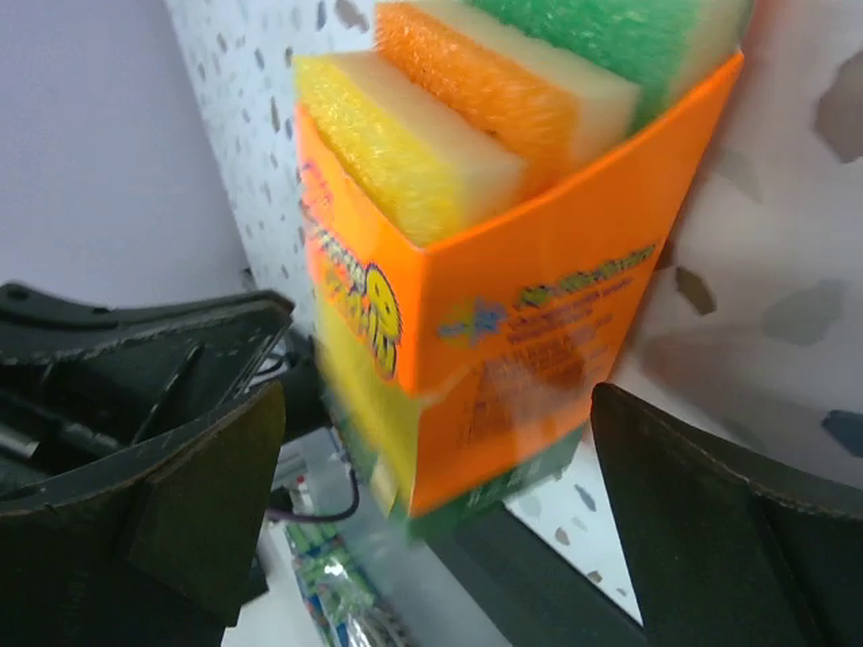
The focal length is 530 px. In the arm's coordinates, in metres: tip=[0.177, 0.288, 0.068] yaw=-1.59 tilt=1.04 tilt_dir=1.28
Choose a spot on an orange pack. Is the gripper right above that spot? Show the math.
Orange pack: at (468, 344)
Spot straight below the gripper: (585, 333)
Offset right in the picture ≈ 0.020 m, after correcting for the viewing angle (in raw pixels, the point is left of the landing spot)
Offset up in the picture ≈ 0.033 m, after correcting for the viewing angle (in raw pixels, the point is below the landing spot)
Picture right, in the arm's axes = (cos(yaw), sin(yaw)) = (cos(-1.59), sin(-1.59)) = (-0.019, -1.000)
Picture up, in the arm's axes = (-sin(yaw), cos(yaw)) = (1.000, -0.019)
Move = offset right × picture right + offset up × picture up = 0.020 × (-0.019, -1.000) + 0.033 × (1.000, -0.019) = (0.033, -0.021) m
New position = tip + move = (0.177, 0.288) + (0.033, -0.021) = (0.210, 0.267) m
Length of the move = √(0.033² + (-0.021)²) = 0.039 m
Lined up (within 0.02 m)? 0.039 ≥ 0.02, so no
